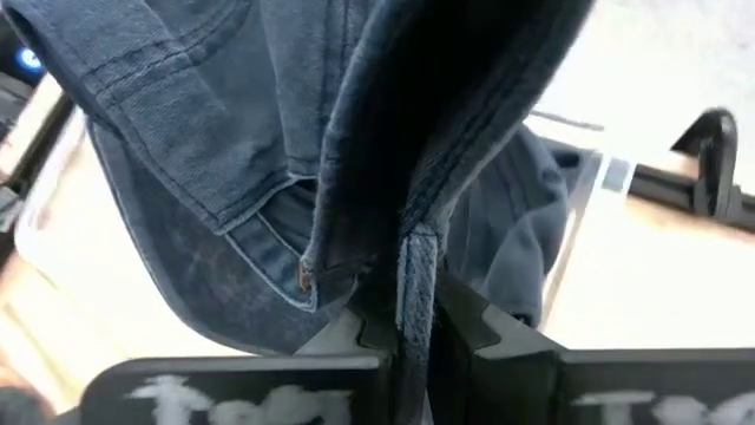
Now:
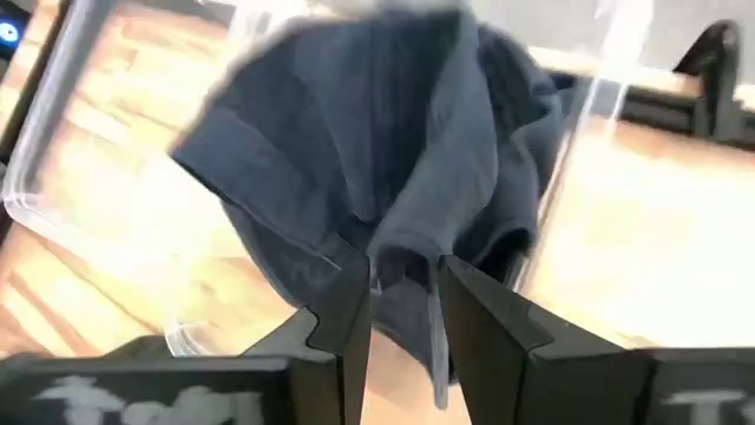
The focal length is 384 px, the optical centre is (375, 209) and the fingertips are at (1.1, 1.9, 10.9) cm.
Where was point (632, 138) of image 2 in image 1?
[637, 213]
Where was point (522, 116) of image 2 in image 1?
[530, 197]
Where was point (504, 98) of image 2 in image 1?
[512, 177]
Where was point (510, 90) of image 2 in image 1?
[519, 171]
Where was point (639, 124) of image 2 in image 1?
[644, 200]
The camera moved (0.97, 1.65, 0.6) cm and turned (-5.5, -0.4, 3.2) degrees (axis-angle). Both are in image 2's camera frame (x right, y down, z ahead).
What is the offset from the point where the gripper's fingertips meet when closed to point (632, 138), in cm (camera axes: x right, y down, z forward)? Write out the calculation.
Match in image 1: (637, 213)
Lens distortion: small, but the parallax is too slight for a reliable depth
Depth: about 27.9 cm
Right of the camera: about 19.0 cm
Down from the camera: about -5.2 cm
Offset = (right, down, depth) - fingertips = (19.0, -5.2, 27.9) - (1.1, 1.9, 10.9) = (17.9, -7.1, 17.0) cm
If I closed now, would that point be between the fingertips? no
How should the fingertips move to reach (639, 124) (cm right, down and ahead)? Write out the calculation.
Match in image 1: (644, 200)
Lens distortion: small, but the parallax is too slight for a reliable depth
Depth: about 27.8 cm
Right of the camera: about 19.4 cm
Down from the camera: about -6.3 cm
Offset = (right, down, depth) - fingertips = (19.4, -6.3, 27.8) - (1.1, 1.9, 10.9) = (18.3, -8.2, 16.9) cm
If I closed now, would that point be between the fingertips? no
